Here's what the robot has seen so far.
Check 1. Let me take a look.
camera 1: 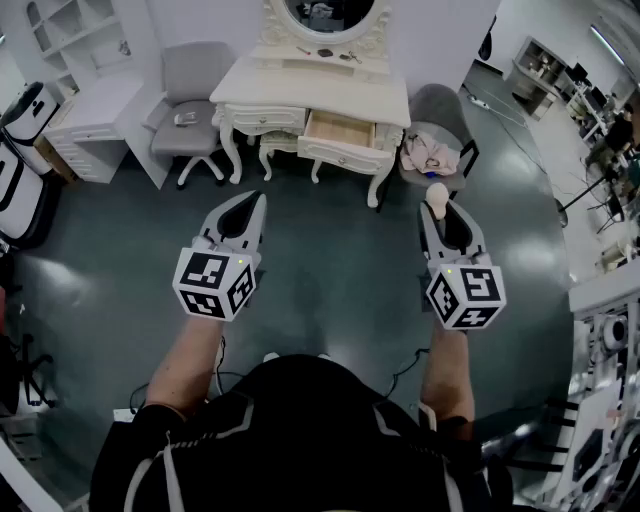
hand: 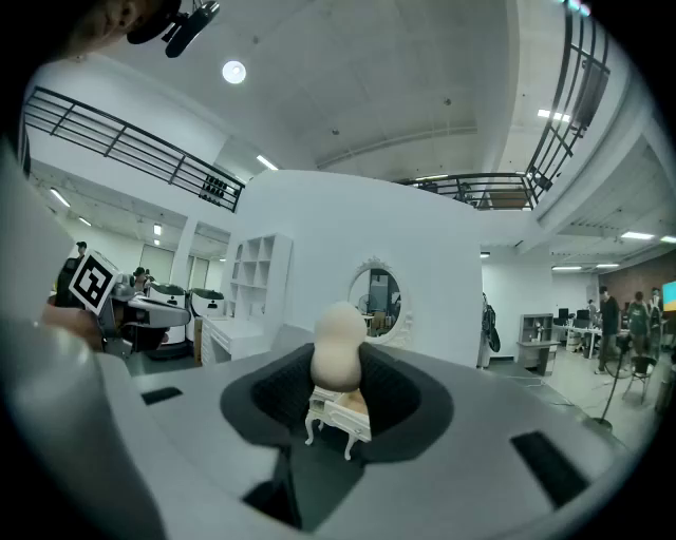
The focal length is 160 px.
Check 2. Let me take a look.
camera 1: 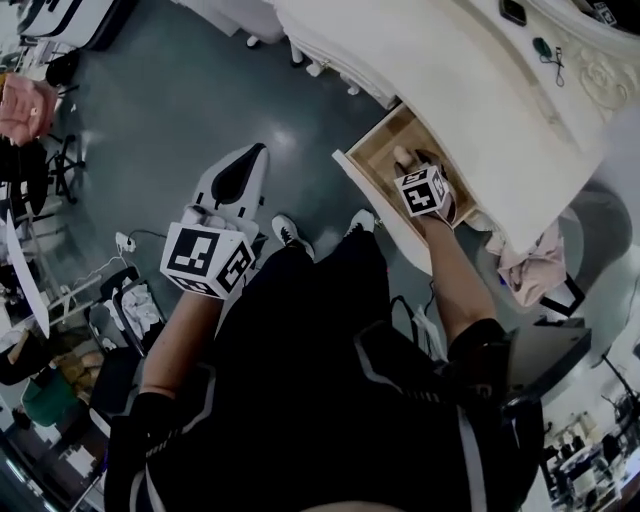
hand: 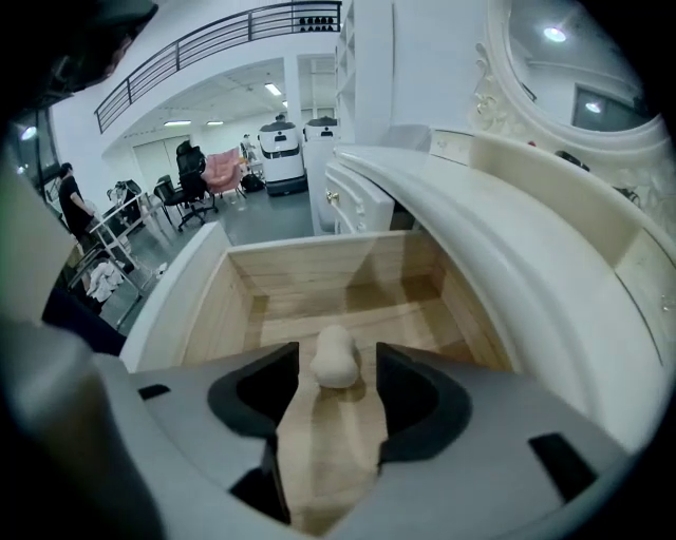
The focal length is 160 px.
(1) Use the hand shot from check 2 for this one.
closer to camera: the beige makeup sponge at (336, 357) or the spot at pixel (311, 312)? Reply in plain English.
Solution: The nearer to the camera, of the beige makeup sponge at (336, 357) and the spot at pixel (311, 312), is the beige makeup sponge at (336, 357).
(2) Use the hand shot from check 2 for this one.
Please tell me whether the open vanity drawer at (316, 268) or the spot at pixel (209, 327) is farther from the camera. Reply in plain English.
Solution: Ranking the open vanity drawer at (316, 268) and the spot at pixel (209, 327) by depth, the farther comes out as the open vanity drawer at (316, 268).
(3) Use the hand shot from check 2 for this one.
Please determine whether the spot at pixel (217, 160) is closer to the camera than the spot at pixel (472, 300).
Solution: no
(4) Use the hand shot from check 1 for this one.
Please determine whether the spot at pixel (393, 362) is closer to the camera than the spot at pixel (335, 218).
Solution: yes
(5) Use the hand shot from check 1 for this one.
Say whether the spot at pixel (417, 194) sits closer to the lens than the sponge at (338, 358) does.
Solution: no
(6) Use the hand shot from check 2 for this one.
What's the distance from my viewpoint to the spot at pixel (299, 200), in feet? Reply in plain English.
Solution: The depth of the spot at pixel (299, 200) is 6.9 ft.
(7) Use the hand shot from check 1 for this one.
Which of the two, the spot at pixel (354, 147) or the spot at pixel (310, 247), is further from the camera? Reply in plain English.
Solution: Ranking the spot at pixel (354, 147) and the spot at pixel (310, 247) by depth, the farther comes out as the spot at pixel (354, 147).
